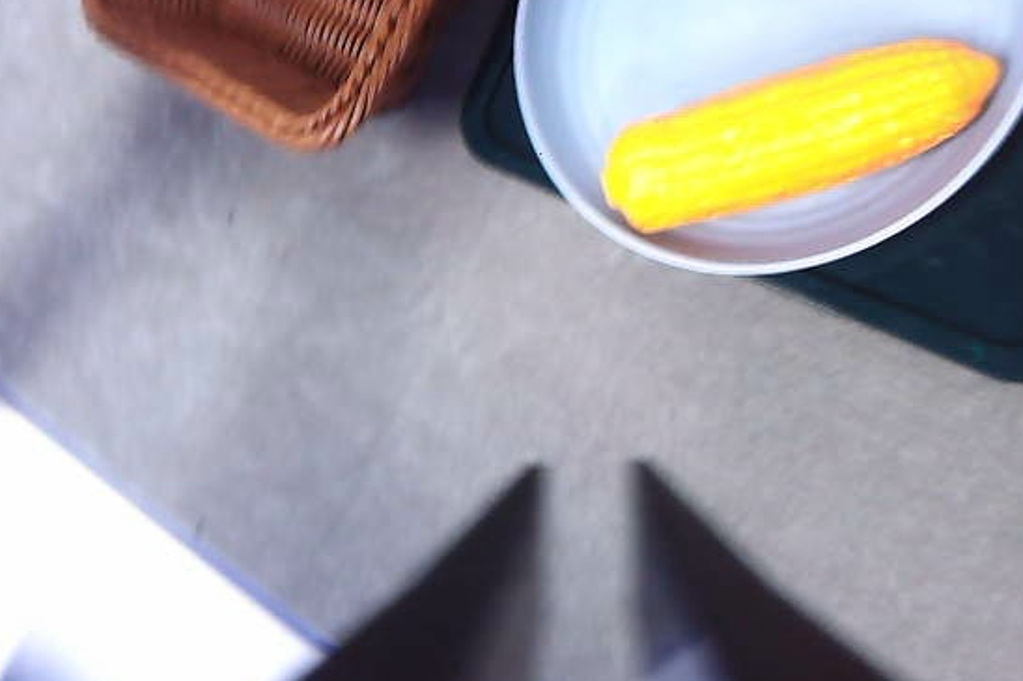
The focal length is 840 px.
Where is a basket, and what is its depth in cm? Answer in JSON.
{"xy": [290, 2], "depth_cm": 42.7}
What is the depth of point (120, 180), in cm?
47.2
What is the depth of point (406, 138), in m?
0.402
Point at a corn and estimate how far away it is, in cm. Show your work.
Location: (816, 127)
Opposite edges: (606, 191), (999, 71)
Size in the image = sqrt((999 - 606)^2 + (191 - 71)^2) = 411 px
Physical size ≈ 14.3 cm
Depth = focal length * physical size / size in the image = 840 * 14.3 / 411 = 29.2 cm
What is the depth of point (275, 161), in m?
0.431
